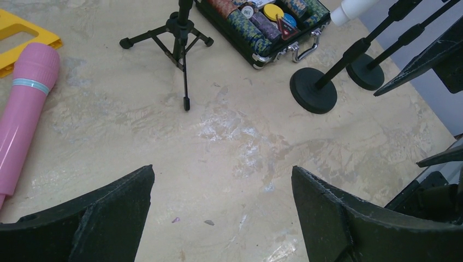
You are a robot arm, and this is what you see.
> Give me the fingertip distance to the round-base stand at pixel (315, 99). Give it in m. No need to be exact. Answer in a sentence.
The straight-line distance between the gripper tips and the round-base stand at pixel (315, 99) is 0.38 meters.
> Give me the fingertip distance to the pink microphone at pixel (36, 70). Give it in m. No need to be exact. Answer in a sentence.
The straight-line distance between the gripper tips and the pink microphone at pixel (36, 70) is 0.31 meters.
